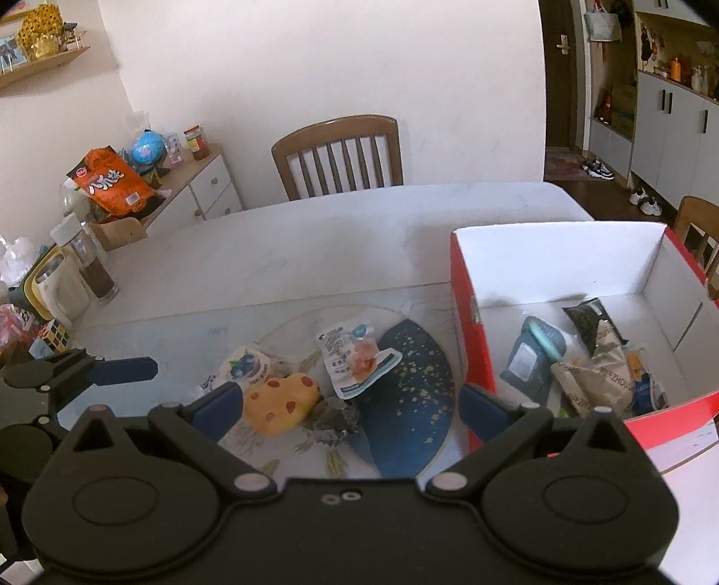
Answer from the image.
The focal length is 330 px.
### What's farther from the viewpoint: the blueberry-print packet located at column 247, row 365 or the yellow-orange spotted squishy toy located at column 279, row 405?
blueberry-print packet

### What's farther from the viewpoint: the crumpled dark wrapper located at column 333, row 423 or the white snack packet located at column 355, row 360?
white snack packet

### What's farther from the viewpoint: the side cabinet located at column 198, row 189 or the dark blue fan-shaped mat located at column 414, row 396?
side cabinet

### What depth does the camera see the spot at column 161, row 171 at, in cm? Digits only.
104.4

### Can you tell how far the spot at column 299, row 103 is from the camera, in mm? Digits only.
996

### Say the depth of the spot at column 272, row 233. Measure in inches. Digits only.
21.8

